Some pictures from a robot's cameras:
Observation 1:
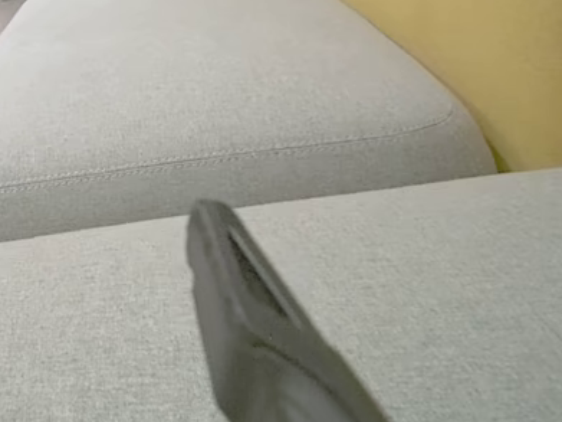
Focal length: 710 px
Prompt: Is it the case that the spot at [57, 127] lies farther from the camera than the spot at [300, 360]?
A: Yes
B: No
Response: A

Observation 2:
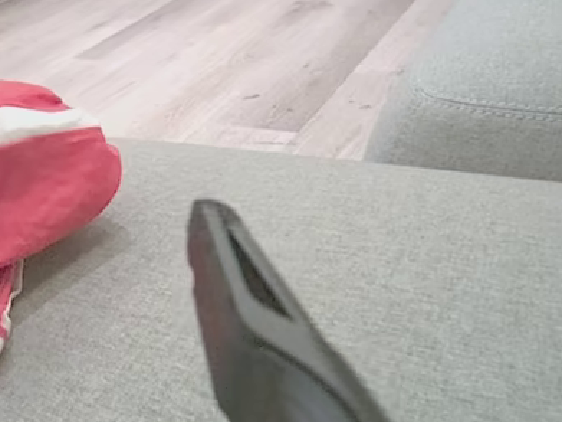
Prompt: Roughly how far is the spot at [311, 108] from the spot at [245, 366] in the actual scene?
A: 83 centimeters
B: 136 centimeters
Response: B

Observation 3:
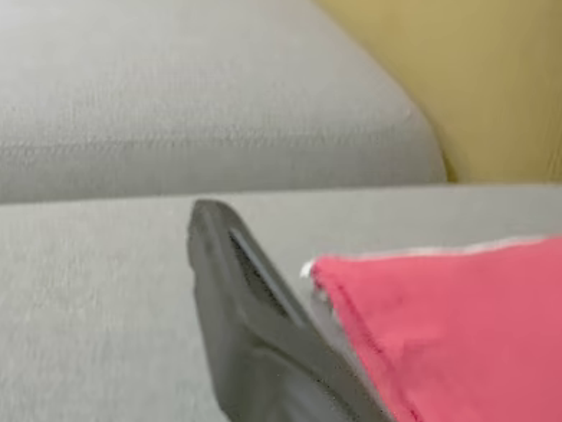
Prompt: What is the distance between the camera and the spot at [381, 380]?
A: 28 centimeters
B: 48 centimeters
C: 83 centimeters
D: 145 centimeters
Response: A

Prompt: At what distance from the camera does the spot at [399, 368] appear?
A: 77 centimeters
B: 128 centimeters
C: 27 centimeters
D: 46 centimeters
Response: C

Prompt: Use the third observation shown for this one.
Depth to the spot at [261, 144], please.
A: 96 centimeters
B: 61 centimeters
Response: B

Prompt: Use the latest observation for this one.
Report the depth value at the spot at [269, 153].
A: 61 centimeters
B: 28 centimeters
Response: A

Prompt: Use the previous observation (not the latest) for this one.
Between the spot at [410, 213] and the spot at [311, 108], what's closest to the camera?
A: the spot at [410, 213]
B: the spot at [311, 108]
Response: A

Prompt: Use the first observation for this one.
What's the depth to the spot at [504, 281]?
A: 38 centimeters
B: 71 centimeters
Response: A

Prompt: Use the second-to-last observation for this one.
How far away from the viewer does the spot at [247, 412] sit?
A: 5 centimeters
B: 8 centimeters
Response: B

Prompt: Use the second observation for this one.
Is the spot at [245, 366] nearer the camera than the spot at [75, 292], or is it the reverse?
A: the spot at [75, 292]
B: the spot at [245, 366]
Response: B

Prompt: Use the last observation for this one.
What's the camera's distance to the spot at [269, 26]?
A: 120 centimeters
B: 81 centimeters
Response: B

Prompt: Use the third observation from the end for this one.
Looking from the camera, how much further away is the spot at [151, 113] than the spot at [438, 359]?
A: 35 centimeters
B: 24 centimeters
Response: A

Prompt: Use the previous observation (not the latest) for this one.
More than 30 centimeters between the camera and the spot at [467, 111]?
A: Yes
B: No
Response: A

